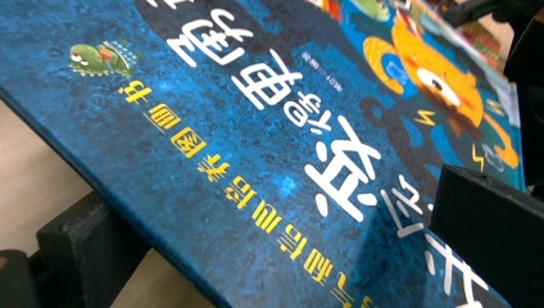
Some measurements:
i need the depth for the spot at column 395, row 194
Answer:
3.8 in
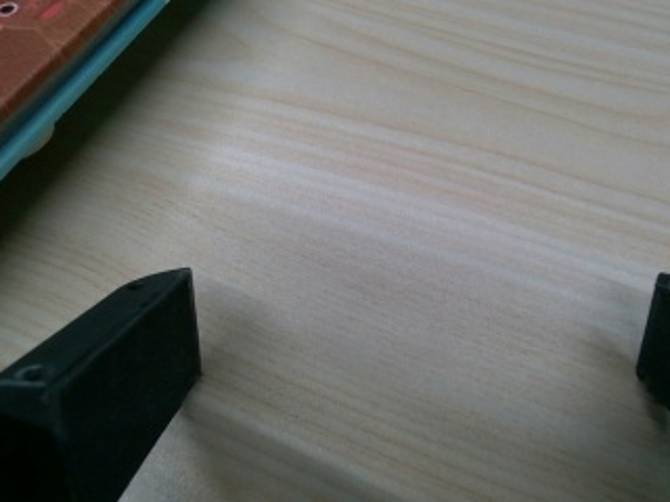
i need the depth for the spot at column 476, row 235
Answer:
4.2 in
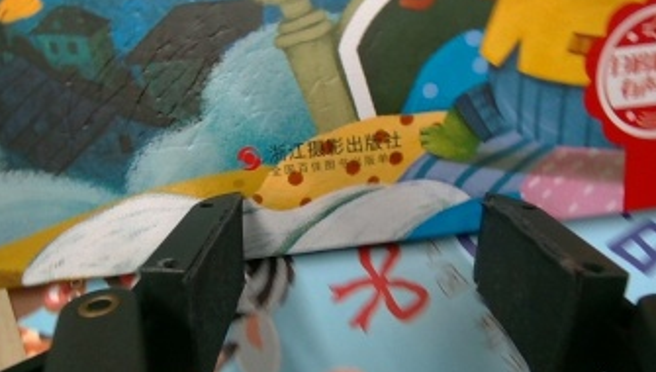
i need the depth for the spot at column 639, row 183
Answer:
4.2 in
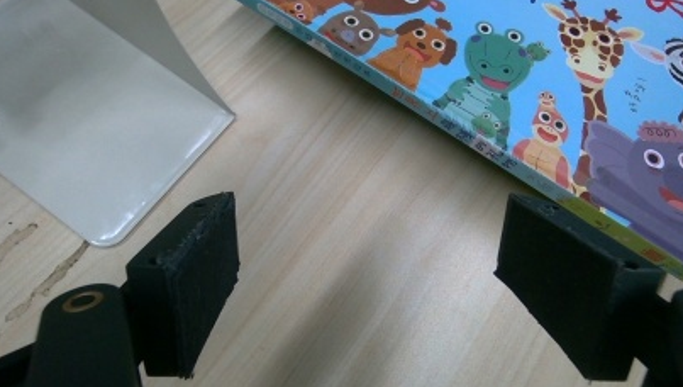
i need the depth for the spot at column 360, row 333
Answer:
6.2 in
